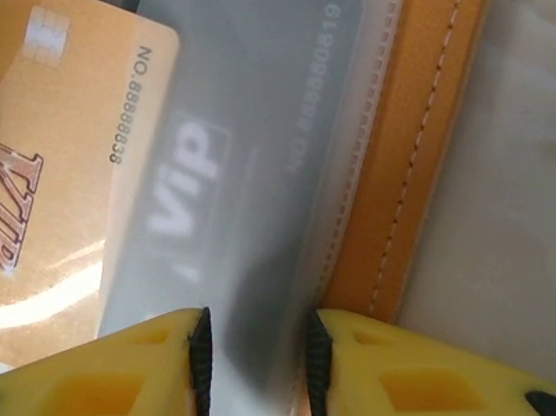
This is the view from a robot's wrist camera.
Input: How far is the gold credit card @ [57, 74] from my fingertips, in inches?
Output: 2.5
